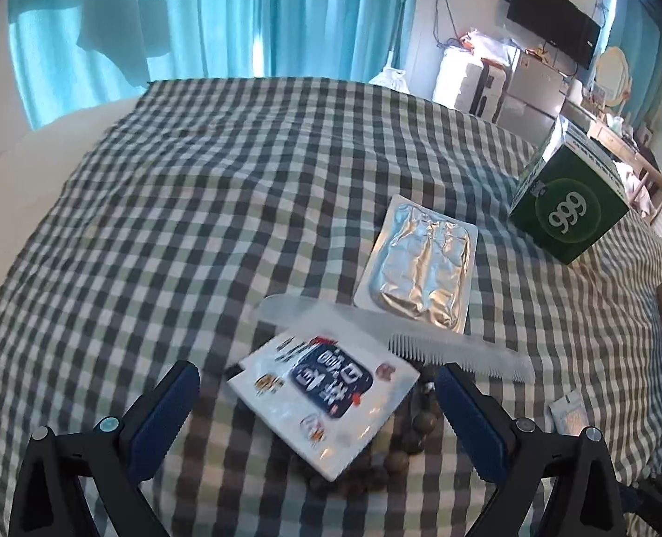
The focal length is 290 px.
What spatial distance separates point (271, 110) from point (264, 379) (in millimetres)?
254

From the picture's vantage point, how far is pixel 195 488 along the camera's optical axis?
8.7 centimetres

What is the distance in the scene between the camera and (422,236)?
0.184m

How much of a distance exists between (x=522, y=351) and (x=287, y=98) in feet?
1.001

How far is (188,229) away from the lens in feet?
0.553

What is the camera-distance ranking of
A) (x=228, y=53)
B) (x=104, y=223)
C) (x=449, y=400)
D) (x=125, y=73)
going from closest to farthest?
(x=449, y=400) < (x=104, y=223) < (x=125, y=73) < (x=228, y=53)

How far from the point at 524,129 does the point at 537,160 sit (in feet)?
5.208

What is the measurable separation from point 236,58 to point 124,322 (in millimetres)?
1723

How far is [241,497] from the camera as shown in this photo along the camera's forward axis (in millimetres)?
91

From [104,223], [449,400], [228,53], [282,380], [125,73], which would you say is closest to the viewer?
[449,400]

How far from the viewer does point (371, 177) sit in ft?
0.691

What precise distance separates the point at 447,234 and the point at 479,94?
1500 mm

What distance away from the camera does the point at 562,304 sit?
16.9 centimetres

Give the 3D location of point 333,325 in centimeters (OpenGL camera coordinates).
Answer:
(0.1, -2.8, -13.8)

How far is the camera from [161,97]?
0.846 feet

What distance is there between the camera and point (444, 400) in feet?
0.315

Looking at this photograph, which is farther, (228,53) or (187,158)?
(228,53)

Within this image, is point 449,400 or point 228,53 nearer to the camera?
point 449,400

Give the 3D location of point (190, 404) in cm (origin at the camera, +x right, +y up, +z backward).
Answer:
(-5.1, -4.9, -8.7)

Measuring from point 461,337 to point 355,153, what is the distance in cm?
15.9

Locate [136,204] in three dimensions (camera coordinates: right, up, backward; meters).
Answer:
(-0.145, 0.050, -0.177)

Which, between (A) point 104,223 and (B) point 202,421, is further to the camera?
(A) point 104,223

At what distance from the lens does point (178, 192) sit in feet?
0.599
